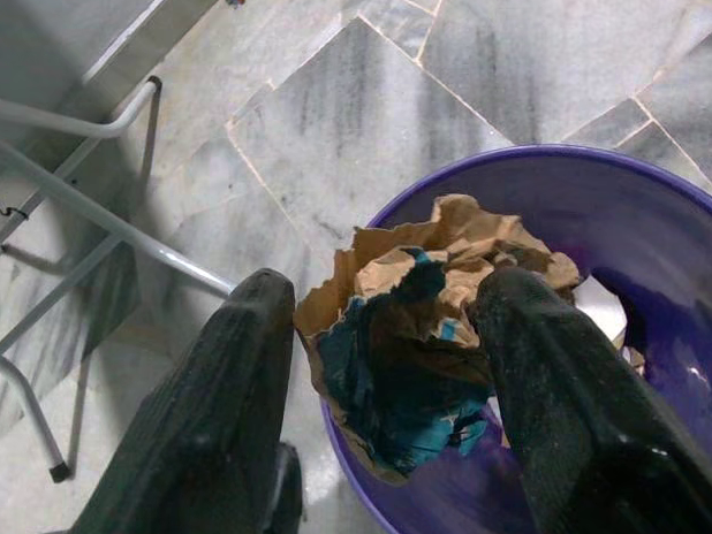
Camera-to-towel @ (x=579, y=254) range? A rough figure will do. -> I'd need a view that shows the towel, and this one doesn't.
Figure out whether the crumpled brown paper wad @ (x=426, y=285) or pixel (x=30, y=300) is nearer the camera. -> the crumpled brown paper wad @ (x=426, y=285)
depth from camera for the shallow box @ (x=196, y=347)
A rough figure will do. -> I can't tell, because I don't see any shallow box.
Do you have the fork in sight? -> nope
What depth would a depth sensor at the camera report for pixel (x=332, y=384)? A rough figure will do. -> 10 centimeters
